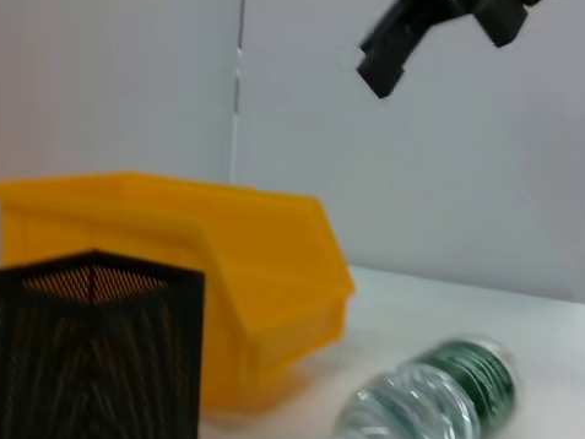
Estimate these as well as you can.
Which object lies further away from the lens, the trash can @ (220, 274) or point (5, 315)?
the trash can @ (220, 274)
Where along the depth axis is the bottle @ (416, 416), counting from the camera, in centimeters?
35 centimeters
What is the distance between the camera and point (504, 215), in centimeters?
80 centimeters
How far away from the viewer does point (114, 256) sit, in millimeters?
359 millimeters
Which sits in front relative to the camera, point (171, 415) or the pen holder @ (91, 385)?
the pen holder @ (91, 385)
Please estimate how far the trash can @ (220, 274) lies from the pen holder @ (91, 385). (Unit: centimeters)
13 centimeters
